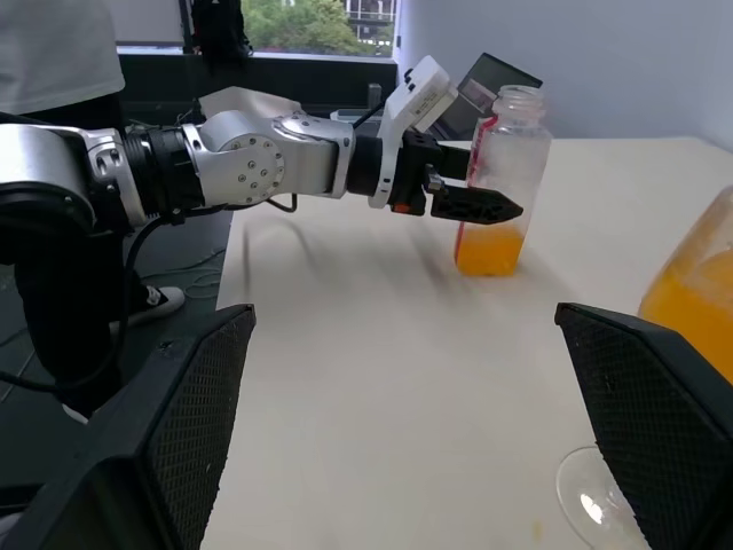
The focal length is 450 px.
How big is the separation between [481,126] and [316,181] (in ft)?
0.440

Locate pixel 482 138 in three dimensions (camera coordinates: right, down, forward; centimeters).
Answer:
(9.5, -10.7, 35.0)

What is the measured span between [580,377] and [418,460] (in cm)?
19.1

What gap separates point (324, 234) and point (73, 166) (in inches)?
9.20

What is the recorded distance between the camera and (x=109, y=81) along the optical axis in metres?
0.872

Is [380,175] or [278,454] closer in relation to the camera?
[278,454]

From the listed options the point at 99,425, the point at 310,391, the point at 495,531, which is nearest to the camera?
the point at 99,425

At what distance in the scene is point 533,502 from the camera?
0.808ft

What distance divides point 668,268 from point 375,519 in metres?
0.183

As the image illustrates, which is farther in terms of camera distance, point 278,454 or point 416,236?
point 416,236

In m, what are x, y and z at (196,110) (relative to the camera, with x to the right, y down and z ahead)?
(-0.129, -0.130, 0.353)

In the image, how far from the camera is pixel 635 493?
76 millimetres

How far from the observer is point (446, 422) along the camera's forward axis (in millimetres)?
288

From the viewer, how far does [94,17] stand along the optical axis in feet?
2.756

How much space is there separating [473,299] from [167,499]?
35.3cm

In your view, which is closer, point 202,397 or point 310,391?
point 202,397

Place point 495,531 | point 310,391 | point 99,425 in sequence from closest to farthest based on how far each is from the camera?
point 99,425 < point 495,531 < point 310,391

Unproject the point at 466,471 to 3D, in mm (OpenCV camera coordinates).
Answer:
(61, 113, 260)

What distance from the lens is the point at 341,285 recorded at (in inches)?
15.69

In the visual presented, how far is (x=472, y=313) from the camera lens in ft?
1.233

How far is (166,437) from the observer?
61mm

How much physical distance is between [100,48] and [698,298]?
1.031 m

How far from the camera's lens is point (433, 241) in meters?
0.466
